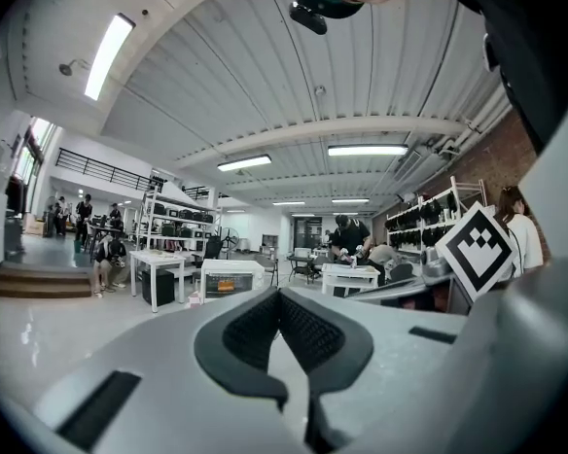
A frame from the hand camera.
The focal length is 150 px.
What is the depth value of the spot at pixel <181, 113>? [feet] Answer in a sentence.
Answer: The picture puts the spot at pixel <181, 113> at a depth of 5.2ft.
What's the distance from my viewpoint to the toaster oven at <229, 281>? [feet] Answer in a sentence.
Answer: From the viewpoint of this photo, the toaster oven at <229, 281> is 3.1ft away.
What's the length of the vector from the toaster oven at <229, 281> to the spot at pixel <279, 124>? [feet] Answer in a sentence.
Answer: The segment joining the toaster oven at <229, 281> and the spot at pixel <279, 124> has a length of 7.5ft.
